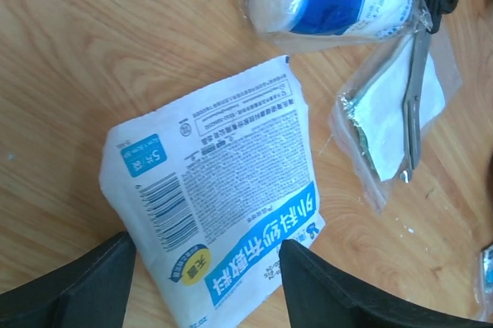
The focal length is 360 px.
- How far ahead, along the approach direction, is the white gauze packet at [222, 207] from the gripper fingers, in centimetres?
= 1.4
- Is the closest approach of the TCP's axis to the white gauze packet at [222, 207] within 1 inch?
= Yes
